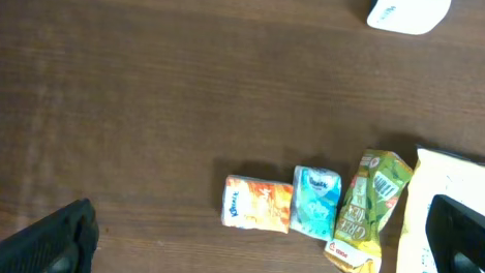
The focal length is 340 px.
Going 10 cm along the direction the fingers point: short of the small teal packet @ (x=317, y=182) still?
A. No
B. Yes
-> B
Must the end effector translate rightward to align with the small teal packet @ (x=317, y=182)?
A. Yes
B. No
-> A
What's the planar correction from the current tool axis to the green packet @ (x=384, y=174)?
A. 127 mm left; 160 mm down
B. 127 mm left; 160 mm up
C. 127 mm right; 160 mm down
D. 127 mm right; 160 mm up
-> C
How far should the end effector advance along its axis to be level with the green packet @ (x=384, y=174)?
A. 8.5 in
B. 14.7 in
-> A
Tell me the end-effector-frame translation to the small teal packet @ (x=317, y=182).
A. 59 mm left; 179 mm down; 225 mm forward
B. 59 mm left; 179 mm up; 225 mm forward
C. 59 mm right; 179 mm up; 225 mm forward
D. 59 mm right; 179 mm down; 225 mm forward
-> D
